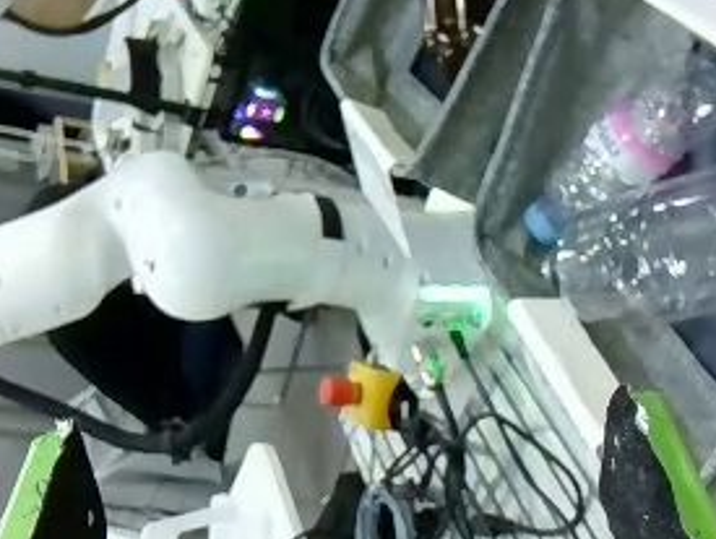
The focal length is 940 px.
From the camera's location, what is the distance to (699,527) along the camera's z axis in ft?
0.368

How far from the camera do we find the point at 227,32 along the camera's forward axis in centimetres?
191.8

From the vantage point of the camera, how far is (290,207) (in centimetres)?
93.8

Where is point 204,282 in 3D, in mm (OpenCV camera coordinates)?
(-143, 13, 880)

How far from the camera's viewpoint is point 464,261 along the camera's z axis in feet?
3.199

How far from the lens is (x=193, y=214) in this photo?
2.875 ft

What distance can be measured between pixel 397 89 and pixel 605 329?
1.265 feet

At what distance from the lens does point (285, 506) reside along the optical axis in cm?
116.8

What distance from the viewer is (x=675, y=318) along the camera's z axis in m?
0.576

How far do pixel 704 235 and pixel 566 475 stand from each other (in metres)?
0.378

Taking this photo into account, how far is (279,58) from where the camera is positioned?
212.7cm

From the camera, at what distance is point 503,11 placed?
2.108 feet

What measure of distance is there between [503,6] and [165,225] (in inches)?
15.35

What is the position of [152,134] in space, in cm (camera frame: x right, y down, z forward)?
(-44.1, -28.9, 199.5)

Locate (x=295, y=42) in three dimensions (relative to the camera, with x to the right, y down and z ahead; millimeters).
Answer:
(-139, -510, 2098)
